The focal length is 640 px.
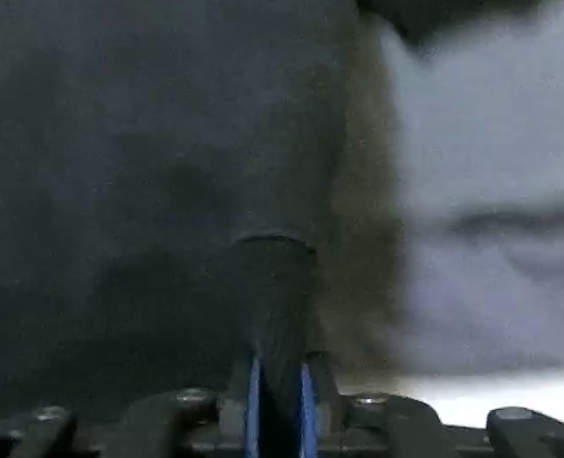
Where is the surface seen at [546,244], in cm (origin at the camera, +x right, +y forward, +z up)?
(10.6, 24.6, -0.7)

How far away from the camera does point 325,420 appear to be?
0.100 meters

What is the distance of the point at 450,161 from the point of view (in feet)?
0.871

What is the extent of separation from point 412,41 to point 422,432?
0.250 meters

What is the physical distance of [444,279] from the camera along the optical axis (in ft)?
0.810

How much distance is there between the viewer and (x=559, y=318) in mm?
234

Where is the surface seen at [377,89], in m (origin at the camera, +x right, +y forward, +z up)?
(0.044, 0.292, 0.064)

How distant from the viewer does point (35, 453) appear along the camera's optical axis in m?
0.078

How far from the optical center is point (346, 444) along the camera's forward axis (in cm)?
9.3

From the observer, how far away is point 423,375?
233mm

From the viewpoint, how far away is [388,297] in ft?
0.809

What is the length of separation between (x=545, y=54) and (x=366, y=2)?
95 millimetres

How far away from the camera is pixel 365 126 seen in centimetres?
28.2

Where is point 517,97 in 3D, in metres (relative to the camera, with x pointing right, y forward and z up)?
(0.107, 0.279, 0.060)
